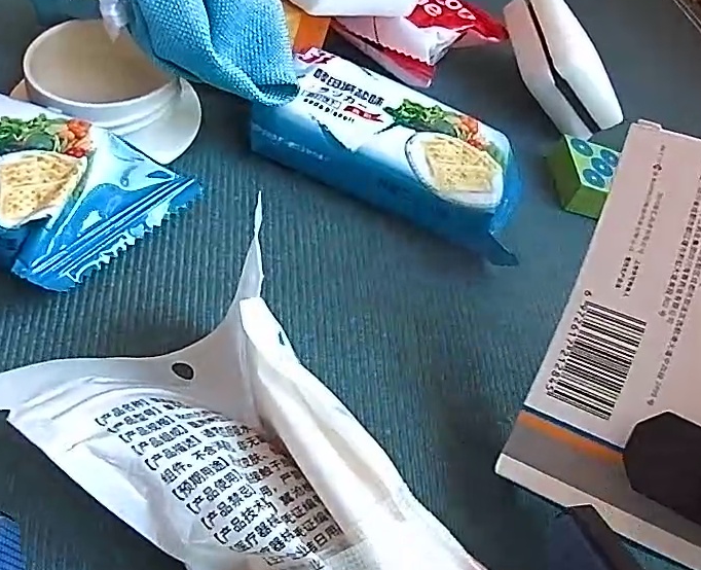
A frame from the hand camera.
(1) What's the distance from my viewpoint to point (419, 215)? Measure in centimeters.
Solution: The depth is 19.4 cm.
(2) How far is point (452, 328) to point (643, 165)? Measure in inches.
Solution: Best guess: 2.8 in.
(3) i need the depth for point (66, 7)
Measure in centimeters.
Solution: 18.2 cm or so.
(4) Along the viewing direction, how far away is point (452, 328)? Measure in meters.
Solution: 0.183 m from the camera.
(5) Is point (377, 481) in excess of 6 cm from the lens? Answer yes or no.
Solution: Yes.
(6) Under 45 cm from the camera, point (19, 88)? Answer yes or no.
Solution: Yes.
